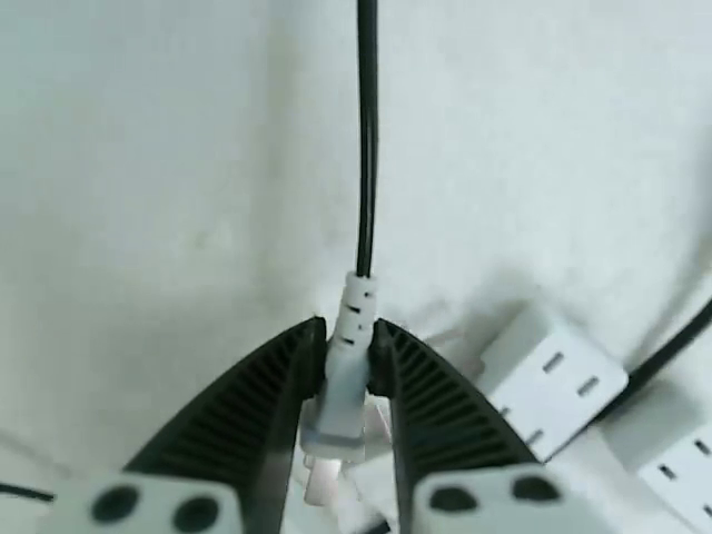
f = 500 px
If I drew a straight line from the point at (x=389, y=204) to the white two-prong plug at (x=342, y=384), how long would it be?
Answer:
~56 mm
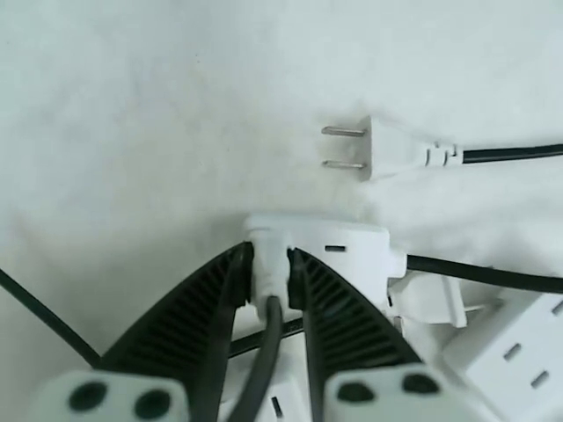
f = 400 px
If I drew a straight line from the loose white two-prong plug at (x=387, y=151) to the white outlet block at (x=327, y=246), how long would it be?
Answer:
~47 mm
